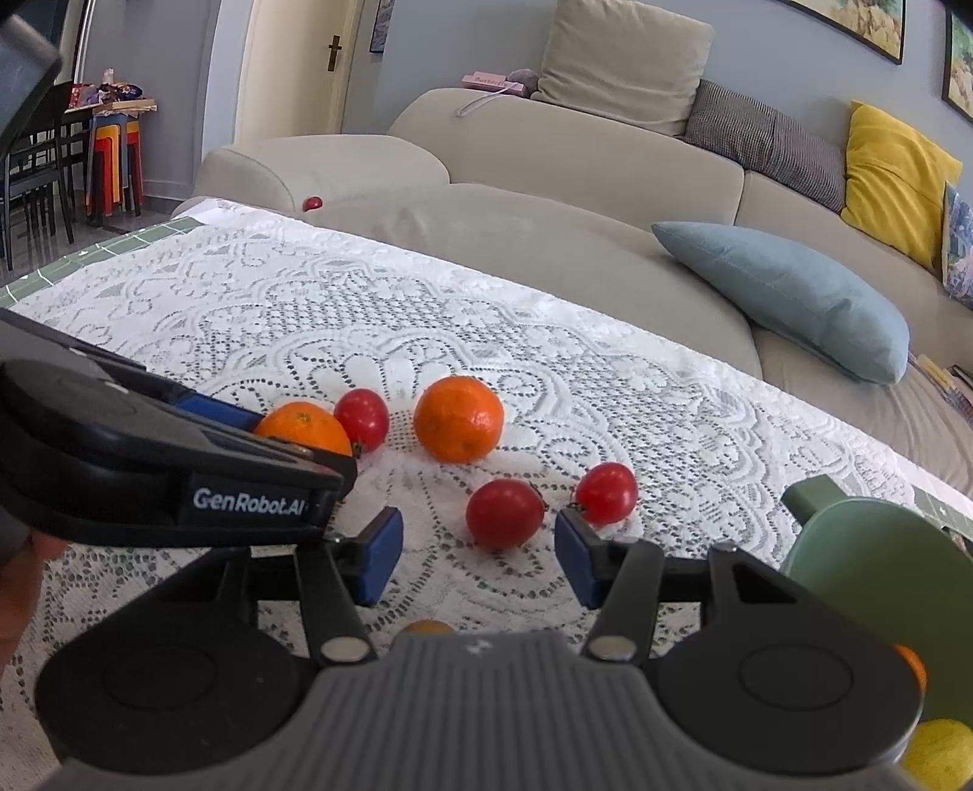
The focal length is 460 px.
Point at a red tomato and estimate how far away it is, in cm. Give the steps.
Pixel: (505, 512)
Opposite edges: (473, 535), (536, 491)
Size in pixels = sqrt((536 - 473)^2 + (535 - 491)^2) = 77 px
Real size ≈ 3.2 cm
Depth = focal length * real size / size in pixels = 460 * 3.2 / 77 = 19.1 cm
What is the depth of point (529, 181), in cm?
107.0
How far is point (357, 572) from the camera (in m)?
0.092
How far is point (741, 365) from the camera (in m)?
0.479
